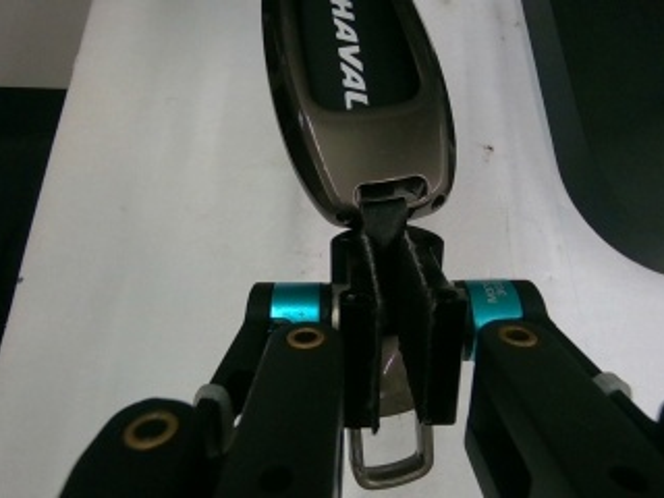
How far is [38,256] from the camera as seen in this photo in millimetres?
231

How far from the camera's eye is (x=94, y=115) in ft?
0.87

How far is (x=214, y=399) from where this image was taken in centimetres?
6.6

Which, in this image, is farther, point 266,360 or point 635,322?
point 635,322

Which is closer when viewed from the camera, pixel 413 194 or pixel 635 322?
pixel 413 194

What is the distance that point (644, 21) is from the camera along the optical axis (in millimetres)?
340

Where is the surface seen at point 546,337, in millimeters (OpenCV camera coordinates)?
(34, 14, 70)

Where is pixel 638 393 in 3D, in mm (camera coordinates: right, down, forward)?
(164, 77, 238)

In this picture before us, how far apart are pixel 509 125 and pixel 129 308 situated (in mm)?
252

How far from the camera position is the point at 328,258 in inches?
9.66

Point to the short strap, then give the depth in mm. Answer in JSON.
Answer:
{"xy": [393, 272], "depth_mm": 93}

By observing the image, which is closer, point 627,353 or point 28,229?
point 627,353

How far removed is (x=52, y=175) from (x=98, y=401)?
12.6 cm

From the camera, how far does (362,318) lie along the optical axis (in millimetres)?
78

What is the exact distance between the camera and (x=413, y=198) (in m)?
0.09

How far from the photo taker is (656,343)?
24.9 centimetres

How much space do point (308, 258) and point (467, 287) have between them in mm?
164

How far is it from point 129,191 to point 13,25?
1171mm
